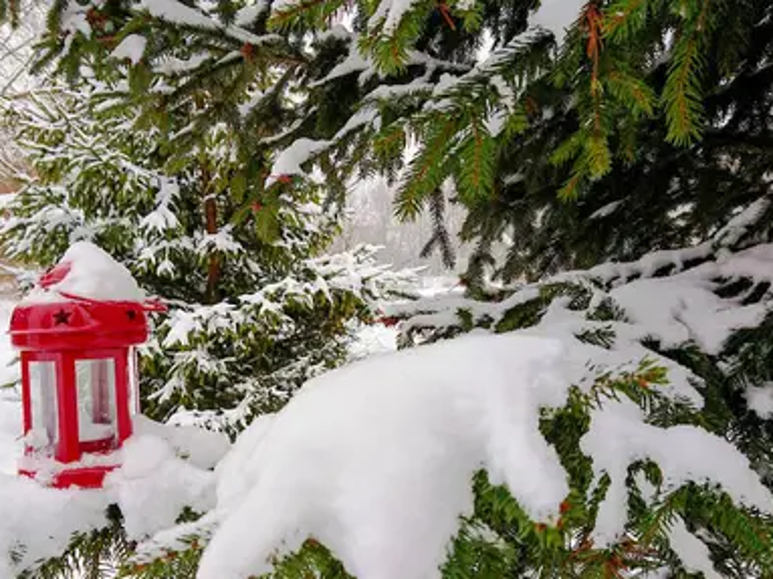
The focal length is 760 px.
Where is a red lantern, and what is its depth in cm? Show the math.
Position in the image: (77, 378)
Edges: (69, 263), (75, 485)
Size in pixels = √((75 - 69)² + (485 - 263)²) = 222 px
Actual size ≈ 20.1 cm
Distance = focal length · actual size / size in pixels = 760 · 20.1 / 222 = 68.8 cm
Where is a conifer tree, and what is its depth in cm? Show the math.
Position in the image: (192, 257)
Edges: (15, 116), (334, 366)
Size in pixels = √((334 - 15)² + (366 - 116)²) = 405 px
Actual size ≈ 124.1 cm
Distance = focal length · actual size / size in pixels = 760 · 124.1 / 405 = 232.9 cm
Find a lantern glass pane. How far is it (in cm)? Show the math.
Position in the image: (43, 404)
Edges: (43, 362), (43, 448)
Size in pixels = 448 - 362 = 86 px
Actual size ≈ 8.6 cm
Distance = focal length · actual size / size in pixels = 760 · 8.6 / 86 = 76.0 cm
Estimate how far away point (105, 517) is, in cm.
62.3
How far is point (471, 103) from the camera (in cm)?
61.4
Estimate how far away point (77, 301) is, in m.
0.668
